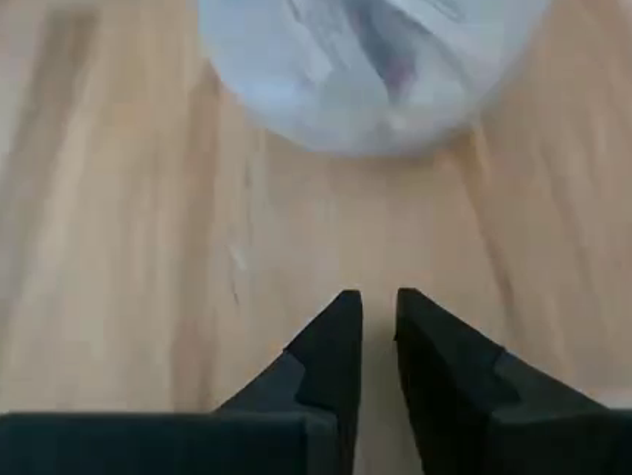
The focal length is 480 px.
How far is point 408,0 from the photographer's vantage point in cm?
10.1

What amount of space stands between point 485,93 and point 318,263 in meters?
0.058

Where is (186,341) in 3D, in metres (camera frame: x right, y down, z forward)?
(-0.029, 0.023, 0.109)

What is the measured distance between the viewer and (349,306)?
9.5 cm

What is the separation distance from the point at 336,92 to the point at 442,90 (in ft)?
0.082

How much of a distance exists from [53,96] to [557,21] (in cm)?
15.9

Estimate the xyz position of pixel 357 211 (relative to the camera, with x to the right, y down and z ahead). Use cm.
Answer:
(1.0, -0.6, 11.7)

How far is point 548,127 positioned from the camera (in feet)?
0.393

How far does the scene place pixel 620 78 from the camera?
0.406 feet

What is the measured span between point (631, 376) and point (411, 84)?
7.6 centimetres

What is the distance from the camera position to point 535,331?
0.314 feet

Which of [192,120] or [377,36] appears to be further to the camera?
[192,120]

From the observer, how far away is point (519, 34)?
0.381 feet

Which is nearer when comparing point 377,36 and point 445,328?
point 445,328

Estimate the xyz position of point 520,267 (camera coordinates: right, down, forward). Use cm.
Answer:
(4.5, 0.7, 10.3)

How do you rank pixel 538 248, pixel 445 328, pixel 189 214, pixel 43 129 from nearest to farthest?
pixel 445 328 → pixel 538 248 → pixel 189 214 → pixel 43 129

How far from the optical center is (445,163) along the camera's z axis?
0.120 meters

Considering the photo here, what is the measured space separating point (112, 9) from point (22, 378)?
0.436 ft

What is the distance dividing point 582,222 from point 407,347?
0.051m

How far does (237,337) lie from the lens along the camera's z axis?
0.107 metres

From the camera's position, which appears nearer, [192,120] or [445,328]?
[445,328]

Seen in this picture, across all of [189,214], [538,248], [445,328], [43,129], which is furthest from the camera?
[43,129]

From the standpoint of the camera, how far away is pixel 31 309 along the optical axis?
0.394 feet
